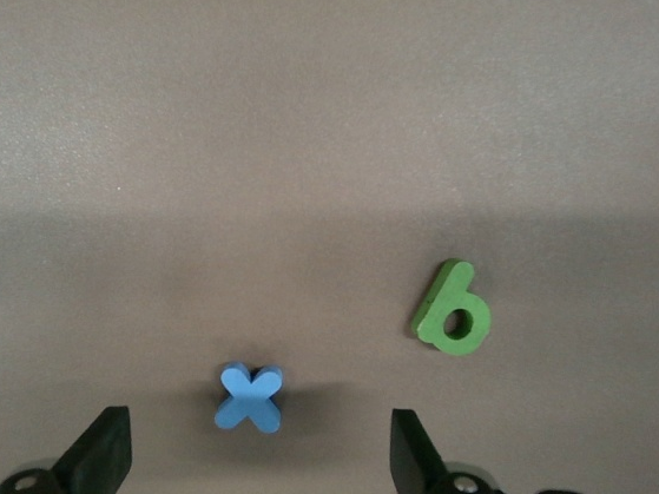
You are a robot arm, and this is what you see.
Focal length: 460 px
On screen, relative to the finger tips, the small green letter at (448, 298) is higher.
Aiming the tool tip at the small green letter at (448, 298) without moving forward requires 67 mm right and 50 mm up.
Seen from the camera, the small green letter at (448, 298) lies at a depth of 161 mm.
